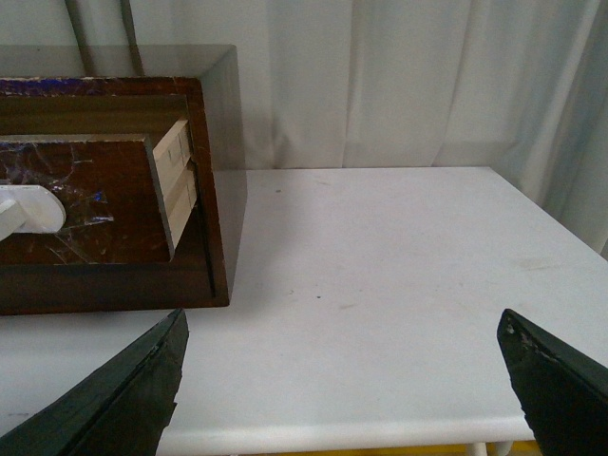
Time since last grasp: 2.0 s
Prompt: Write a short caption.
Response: A dark wooden box with its drawer pulled open sits on a white table.

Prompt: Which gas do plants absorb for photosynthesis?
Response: Carbon dioxide

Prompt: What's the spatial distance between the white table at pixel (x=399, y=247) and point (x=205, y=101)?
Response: ~30.5cm.

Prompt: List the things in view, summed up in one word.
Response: Furniture

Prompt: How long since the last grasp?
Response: 2.0 s

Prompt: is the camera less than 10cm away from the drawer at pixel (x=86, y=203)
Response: No.

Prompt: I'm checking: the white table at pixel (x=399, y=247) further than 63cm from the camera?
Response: No.

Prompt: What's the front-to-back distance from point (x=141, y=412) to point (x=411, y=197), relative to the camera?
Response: ~51.7cm.

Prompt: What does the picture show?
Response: Two black gripper fingers are in front of a white tabletop, with an open brown drawer unit on the left and a pale curtain behind.

